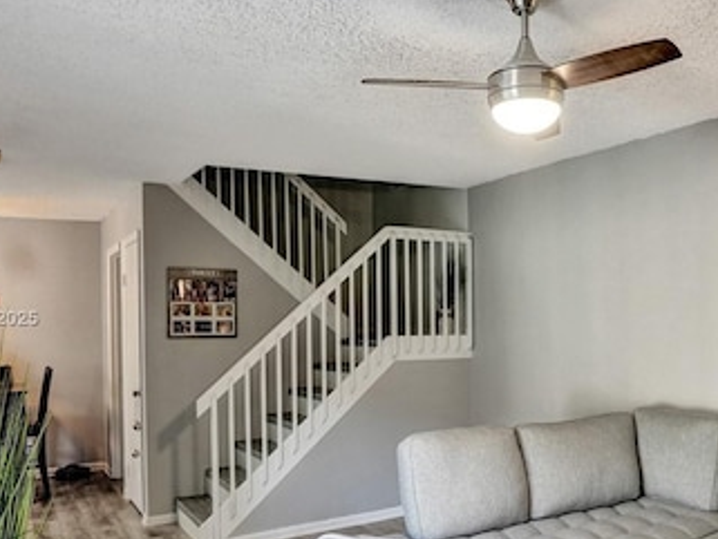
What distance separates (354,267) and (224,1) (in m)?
3.06

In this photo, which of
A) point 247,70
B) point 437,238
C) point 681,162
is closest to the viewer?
point 247,70

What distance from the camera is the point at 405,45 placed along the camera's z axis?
278cm

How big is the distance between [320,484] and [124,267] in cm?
260

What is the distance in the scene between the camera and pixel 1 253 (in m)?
7.52

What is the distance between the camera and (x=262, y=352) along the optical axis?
5184 mm

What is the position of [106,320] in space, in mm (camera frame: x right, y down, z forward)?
(-2451, 537, 7550)

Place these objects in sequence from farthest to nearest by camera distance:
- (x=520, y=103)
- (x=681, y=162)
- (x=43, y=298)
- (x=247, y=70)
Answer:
(x=43, y=298), (x=681, y=162), (x=247, y=70), (x=520, y=103)

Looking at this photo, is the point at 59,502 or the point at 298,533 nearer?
the point at 298,533

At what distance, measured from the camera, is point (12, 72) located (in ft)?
10.6

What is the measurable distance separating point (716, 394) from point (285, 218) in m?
3.94

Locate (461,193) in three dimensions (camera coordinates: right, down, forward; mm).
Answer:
(886, -631, 6007)

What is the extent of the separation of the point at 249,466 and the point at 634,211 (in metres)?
3.05

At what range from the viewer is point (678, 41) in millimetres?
2640

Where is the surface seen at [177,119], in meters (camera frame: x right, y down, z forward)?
(-0.89, -0.75, 3.88)

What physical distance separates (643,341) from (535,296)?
42.1 inches

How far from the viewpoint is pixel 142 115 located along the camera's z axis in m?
3.81

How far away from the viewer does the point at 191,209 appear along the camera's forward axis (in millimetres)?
5746

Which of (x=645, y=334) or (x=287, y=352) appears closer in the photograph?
(x=645, y=334)

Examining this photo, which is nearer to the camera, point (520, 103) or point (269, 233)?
point (520, 103)

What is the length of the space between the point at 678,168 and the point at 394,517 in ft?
10.6

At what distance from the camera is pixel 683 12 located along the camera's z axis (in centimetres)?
238

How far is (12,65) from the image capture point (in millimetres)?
3149
